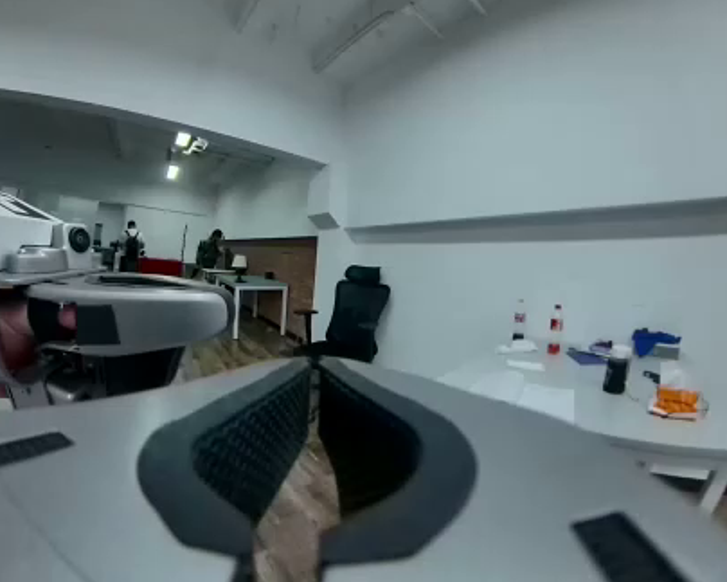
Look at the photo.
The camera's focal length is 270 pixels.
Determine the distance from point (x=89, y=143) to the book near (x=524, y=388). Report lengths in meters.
Roughly 7.019 m.
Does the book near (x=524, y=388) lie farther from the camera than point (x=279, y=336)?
no
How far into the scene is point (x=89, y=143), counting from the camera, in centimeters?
Roughly 315.3 cm from the viewpoint.
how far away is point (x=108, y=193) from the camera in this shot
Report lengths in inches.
It's about 145.9 in away.
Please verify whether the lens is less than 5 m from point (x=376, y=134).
yes
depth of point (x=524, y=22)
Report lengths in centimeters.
Close to 123.7 cm.
